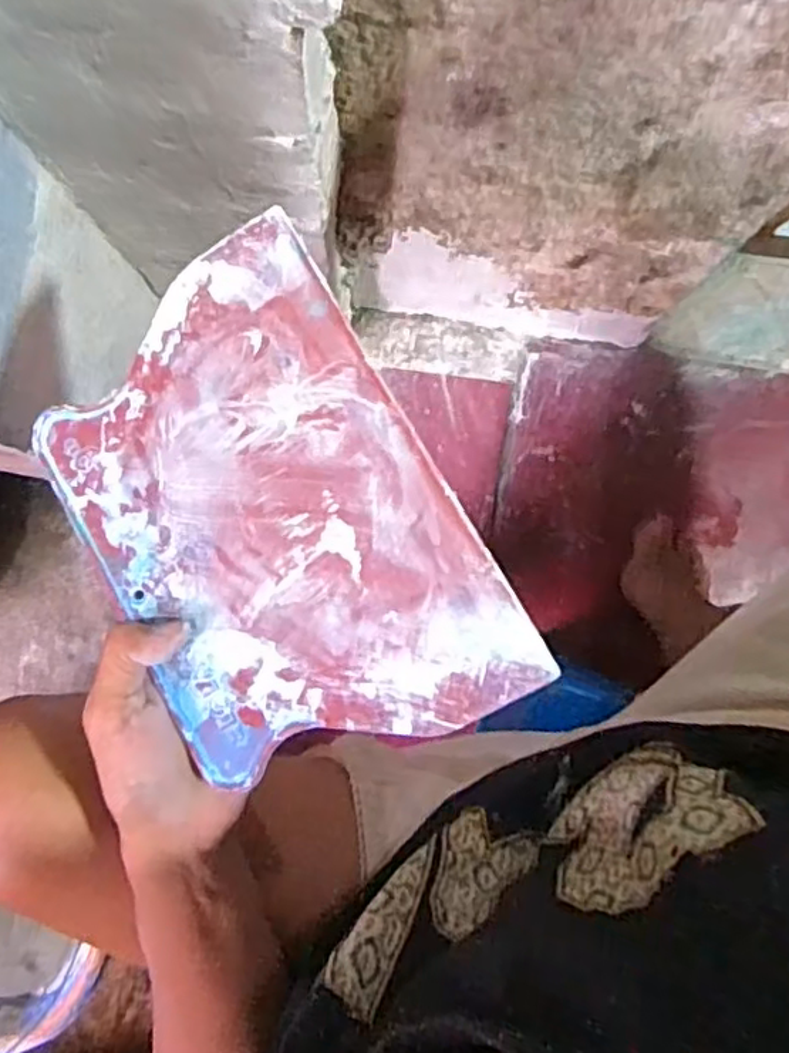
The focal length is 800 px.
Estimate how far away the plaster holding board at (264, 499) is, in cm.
32.3
